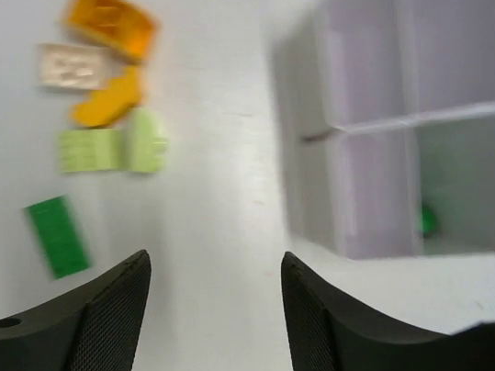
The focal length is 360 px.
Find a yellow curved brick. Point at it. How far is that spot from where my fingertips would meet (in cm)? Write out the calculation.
Where the fingertips would meet: pixel (214, 260), depth: about 14.9 cm
Yellow curved brick: pixel (107, 104), depth: about 26.3 cm
Forward = object depth - fingertip depth = 26.3 - 14.9 = 11.4 cm
Right of the fingertips: about -8.3 cm
Down from the fingertips: about -10.2 cm
Distance = sqrt(forward^2 + right^2 + down^2) = sqrt(11.4^2 + (-8.3)^2 + (-10.2)^2) = 17.4 cm
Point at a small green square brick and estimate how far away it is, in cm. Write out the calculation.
Position in the image: (49, 215)
Edges: (44, 201), (72, 273)
Span in the image = sqrt((72 - 44)^2 + (273 - 201)^2) = 77 px
Physical span: about 6.3 cm
Depth = focal length * physical span / span in the image = 360 * 6.3 / 77 = 29.5 cm
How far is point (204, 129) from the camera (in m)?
0.305
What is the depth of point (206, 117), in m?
0.304
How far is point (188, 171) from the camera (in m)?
0.307
